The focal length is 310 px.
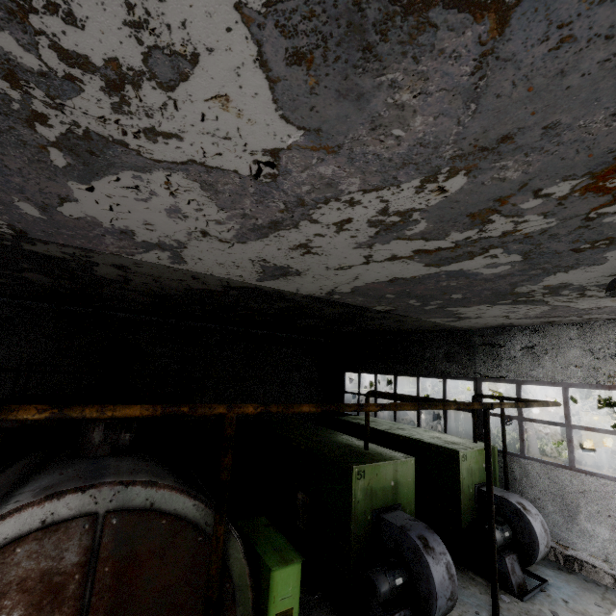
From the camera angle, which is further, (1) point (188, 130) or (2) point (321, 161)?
(2) point (321, 161)

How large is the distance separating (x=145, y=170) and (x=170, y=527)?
385cm

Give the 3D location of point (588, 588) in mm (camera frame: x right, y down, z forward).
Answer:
(7131, 7131, 7828)

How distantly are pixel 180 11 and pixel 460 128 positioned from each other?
6.59ft

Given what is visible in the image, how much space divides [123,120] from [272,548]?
543cm

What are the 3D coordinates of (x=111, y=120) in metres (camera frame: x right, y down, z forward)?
(-1.61, -1.53, 2.51)

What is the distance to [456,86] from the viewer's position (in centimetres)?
203

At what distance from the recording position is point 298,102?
2.23 m

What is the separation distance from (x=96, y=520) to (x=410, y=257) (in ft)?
17.0

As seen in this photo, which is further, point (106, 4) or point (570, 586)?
point (570, 586)

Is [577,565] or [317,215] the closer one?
[317,215]

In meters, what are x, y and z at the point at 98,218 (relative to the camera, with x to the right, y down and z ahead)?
(-2.92, -1.26, 4.30)

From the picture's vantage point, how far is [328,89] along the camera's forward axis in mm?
2113

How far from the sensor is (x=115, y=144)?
2.79 metres

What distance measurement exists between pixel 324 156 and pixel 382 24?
3.69 ft

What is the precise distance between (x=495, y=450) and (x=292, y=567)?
27.4ft

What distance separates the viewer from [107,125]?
2.57 meters

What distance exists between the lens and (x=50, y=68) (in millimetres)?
2086

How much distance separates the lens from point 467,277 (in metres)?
5.85

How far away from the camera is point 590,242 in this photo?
409 centimetres

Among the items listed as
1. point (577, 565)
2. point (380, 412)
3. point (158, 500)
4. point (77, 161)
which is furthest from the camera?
point (380, 412)

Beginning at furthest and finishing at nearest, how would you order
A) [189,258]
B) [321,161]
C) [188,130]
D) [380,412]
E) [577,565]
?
1. [380,412]
2. [577,565]
3. [189,258]
4. [321,161]
5. [188,130]

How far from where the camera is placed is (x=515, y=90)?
2.04 metres
